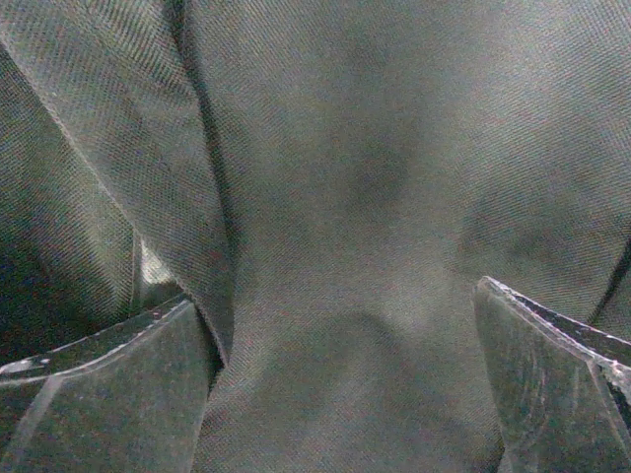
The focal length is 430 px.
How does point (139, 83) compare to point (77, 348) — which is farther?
point (139, 83)

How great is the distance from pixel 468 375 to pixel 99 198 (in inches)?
5.84

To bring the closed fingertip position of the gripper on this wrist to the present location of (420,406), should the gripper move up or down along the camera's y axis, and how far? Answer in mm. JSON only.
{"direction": "down", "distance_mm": 50}

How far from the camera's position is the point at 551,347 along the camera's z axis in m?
0.086

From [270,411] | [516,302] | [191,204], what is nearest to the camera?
[516,302]

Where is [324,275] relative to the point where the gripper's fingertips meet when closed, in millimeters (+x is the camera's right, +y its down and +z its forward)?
(-8, -3, 6)

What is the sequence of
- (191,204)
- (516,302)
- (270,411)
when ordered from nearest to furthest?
(516,302) < (191,204) < (270,411)

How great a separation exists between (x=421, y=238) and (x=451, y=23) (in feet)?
0.236

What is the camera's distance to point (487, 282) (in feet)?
0.436

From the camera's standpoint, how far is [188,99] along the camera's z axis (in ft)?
0.439

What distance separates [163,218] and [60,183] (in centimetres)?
5.0

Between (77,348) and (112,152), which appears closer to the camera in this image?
(77,348)

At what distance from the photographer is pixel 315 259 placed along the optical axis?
15.5 cm

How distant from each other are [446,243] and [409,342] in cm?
4.0

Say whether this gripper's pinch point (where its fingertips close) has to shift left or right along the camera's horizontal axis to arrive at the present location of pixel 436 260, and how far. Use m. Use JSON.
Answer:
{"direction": "right", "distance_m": 0.033}

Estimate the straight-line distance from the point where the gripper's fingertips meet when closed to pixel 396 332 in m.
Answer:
0.028

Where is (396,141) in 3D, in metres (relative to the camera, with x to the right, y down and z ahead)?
(0.028, -0.032, 0.143)

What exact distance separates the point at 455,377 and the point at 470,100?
10.4 centimetres

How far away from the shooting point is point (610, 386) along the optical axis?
66mm

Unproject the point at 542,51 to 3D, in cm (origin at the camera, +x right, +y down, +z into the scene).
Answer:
(7.6, -6.2, 13.5)

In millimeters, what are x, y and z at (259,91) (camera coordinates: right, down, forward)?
(-17, -46, 137)

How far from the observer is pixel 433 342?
0.160 m

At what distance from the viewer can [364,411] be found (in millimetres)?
164

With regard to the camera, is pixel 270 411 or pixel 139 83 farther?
pixel 270 411

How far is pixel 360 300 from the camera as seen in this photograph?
15.6 cm

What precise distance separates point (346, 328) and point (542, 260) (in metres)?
0.077

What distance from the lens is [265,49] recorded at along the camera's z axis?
0.132m
